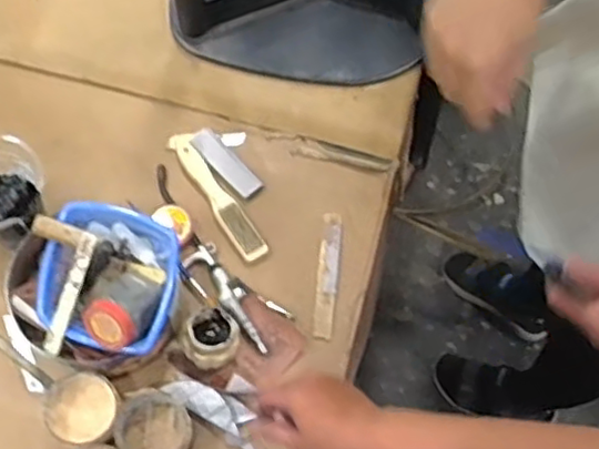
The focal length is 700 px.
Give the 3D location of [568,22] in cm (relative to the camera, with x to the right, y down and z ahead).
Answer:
(25.9, -19.4, 70.5)

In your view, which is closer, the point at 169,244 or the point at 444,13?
the point at 444,13

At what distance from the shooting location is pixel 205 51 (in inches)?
39.44

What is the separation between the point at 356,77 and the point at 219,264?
0.336m

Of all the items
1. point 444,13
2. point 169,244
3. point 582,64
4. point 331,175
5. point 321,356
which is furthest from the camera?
point 331,175

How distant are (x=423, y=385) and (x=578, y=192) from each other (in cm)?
80.6

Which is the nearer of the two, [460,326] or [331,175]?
[331,175]

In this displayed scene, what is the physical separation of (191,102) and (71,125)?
0.165 meters

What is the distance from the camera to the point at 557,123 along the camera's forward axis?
70.7cm

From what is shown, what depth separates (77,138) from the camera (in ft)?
3.087

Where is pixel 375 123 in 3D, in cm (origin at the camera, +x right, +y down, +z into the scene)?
(10.4, -13.8, 98.5)

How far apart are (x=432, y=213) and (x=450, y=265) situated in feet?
0.529

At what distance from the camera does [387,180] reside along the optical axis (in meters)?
0.945

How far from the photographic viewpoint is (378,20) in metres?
1.009

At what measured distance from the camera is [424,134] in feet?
3.884

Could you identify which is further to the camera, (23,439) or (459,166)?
(459,166)

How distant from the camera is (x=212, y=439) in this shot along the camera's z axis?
794 mm

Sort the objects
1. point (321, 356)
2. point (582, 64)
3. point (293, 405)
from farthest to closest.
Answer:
point (321, 356), point (582, 64), point (293, 405)

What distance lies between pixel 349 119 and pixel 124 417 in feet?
1.624

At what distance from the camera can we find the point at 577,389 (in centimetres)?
132.8

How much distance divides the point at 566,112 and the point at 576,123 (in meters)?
0.015

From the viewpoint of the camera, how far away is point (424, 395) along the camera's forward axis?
1.442m

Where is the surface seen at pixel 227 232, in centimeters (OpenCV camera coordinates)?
(-9.1, 1.0, 88.8)
